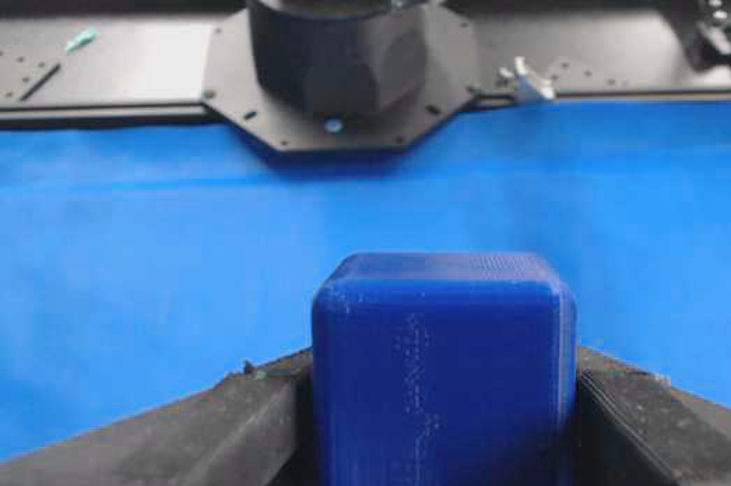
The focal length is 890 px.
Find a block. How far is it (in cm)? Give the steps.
Pixel: (446, 394)
Edges: (313, 398), (573, 398)
Apparent size = 573 - 313 = 260 px
Physical size ≈ 3.5 cm
Depth = focal length × physical size / apparent size = 890 × 3.5 / 260 = 12.0 cm
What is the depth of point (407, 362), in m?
0.114
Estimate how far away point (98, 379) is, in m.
0.515
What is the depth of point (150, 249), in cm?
57.4
